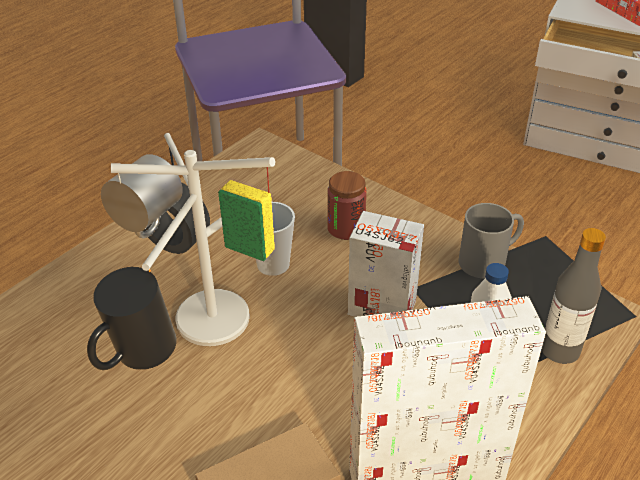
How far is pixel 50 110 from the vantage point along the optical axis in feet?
10.049

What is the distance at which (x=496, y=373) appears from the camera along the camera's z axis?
88.6cm

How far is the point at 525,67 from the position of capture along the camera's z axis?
329.0 cm

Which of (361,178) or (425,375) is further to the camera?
(361,178)

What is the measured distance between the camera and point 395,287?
1198 millimetres

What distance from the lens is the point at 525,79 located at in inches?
126.67

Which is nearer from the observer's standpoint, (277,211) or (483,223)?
(277,211)

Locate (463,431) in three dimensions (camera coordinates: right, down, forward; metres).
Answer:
(0.172, 0.229, 0.952)

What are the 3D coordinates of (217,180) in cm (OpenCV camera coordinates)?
(-19.9, -11.6, 154.4)

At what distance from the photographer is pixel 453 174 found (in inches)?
107.93

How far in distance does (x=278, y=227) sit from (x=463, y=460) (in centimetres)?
45.3

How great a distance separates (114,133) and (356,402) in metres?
2.248

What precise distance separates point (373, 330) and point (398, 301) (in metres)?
0.368

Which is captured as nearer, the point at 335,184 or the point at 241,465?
the point at 241,465

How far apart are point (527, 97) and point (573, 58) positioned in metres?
0.690

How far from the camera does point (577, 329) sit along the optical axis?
3.760ft

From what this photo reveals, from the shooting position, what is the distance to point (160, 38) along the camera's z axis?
3499 millimetres

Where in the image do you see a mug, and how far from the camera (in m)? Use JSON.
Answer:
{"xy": [486, 243], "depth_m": 1.284}
